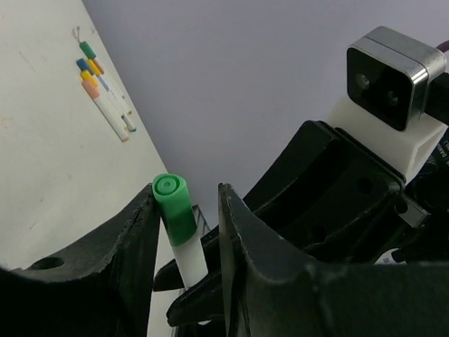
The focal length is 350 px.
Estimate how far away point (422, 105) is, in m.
0.171
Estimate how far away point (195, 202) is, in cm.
81.9
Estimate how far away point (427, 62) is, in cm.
15.9
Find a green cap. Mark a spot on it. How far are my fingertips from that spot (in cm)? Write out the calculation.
Where the fingertips would meet: at (194, 188), depth: about 14.8 cm
Green cap: at (170, 189), depth: about 12.3 cm
Forward = object depth - fingertip depth = 12.3 - 14.8 = -2.5 cm
Right of the fingertips: about -0.7 cm
Down from the fingertips: about -0.3 cm
Total distance = sqrt(forward^2 + right^2 + down^2) = sqrt((-2.5)^2 + (-0.7)^2 + (-0.3)^2) = 2.6 cm
